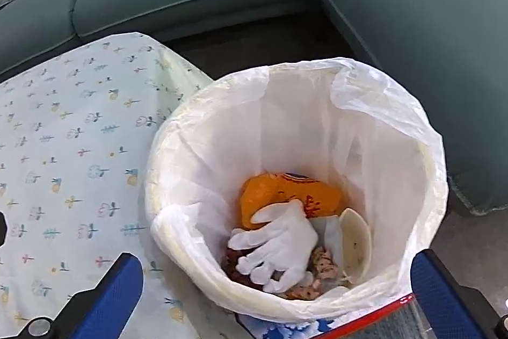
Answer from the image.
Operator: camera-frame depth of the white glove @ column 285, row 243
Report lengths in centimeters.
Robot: 39.4 cm
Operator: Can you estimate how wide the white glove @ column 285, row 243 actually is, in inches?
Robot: 4.1 in
